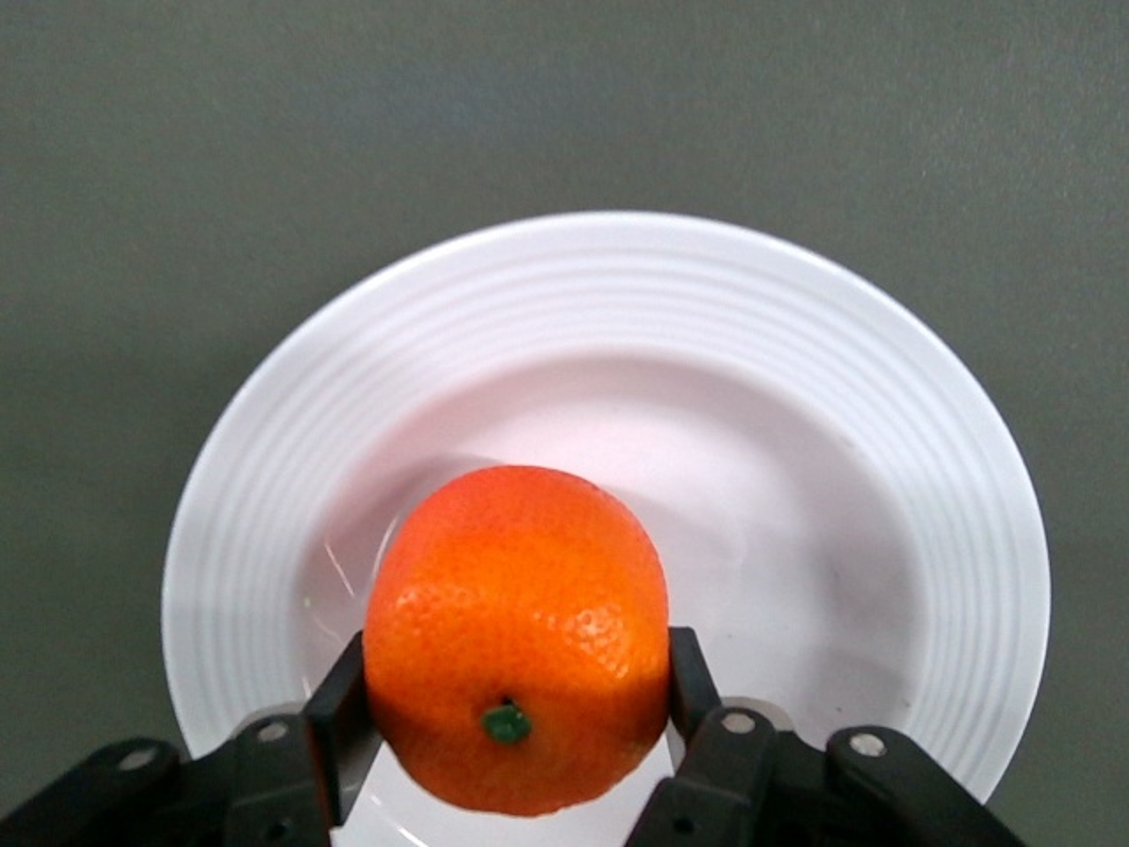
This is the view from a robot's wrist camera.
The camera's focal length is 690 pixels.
Q1. The orange — how wide is it in reality? A rough figure will do.
A1. 6 cm.

Q2. Determine the distance from the white plate at column 824, row 480 to the orange at column 519, row 660. A rough figure will do.
A2. 10 cm.

Q3. Estimate the camera's range to the orange. A rough figure will do.
A3. 12 cm.

Q4. How far from the camera would you say the white plate is? A rough figure will do.
A4. 17 cm.

